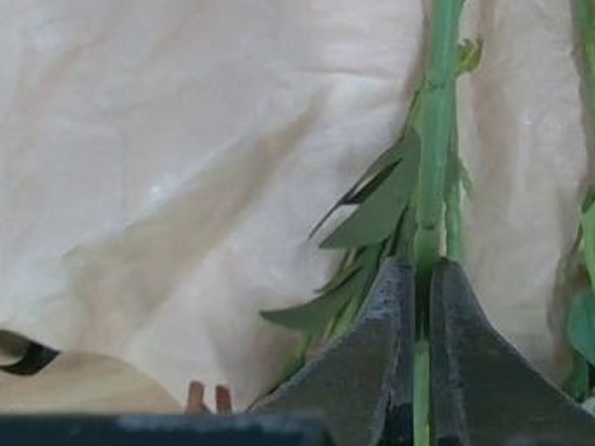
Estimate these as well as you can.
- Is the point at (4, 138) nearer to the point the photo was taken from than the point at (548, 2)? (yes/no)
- No.
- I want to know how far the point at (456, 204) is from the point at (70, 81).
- 5.3 inches.
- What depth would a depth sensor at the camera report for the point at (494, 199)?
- 10.0 inches.
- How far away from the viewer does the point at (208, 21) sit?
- 9.8 inches.
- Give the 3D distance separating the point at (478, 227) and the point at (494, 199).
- 0.4 inches.
